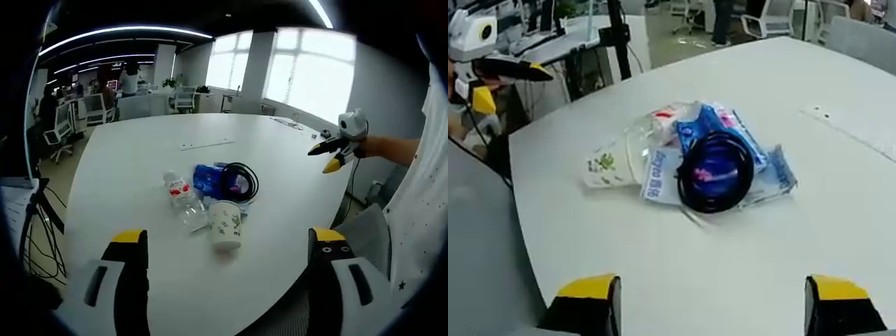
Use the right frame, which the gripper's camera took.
How much distance separates the camera from the surface at 833,254? I need it in mm. A rough figure will do. Say it as you would aloud.
Two hundred forty-two millimetres.
Please estimate how far the surface at 646,194 lies from the surface at 754,95. I need it in mm. A rough figure will do. Say it as you would aloud.
Three hundred sixty-three millimetres.
From where the camera stands, is the surface at 718,265 or the surface at 698,214 closer?
The surface at 718,265.
Camera-to-surface at 646,156 range? I need it in mm. A rough figure will do. Say it as you would aloud.
Three hundred eighty-three millimetres.
Is the surface at 754,95 nearer to the point the photo was taken from than the surface at 646,194?
Nope.
